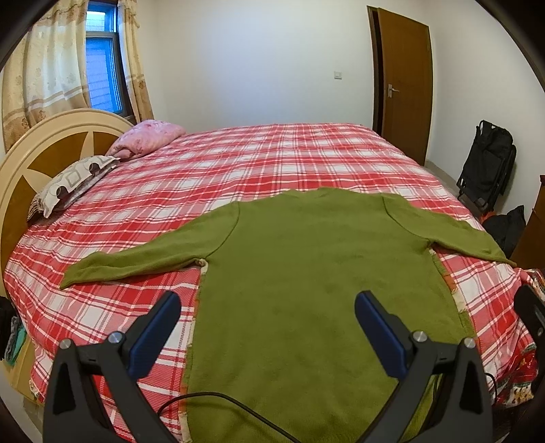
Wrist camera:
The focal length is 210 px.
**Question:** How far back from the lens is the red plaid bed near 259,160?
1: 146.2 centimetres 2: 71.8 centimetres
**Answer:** 2: 71.8 centimetres

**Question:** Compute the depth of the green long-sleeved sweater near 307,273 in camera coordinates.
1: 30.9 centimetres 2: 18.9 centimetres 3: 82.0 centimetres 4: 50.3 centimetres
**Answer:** 1: 30.9 centimetres

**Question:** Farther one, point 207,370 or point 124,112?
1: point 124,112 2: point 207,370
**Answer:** 1: point 124,112

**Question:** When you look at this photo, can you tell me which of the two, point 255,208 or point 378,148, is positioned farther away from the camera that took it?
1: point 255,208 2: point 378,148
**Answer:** 2: point 378,148

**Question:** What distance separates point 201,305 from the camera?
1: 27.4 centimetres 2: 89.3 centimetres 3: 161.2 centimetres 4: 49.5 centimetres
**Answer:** 1: 27.4 centimetres

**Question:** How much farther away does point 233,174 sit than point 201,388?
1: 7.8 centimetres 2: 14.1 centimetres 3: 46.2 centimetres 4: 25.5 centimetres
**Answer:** 3: 46.2 centimetres

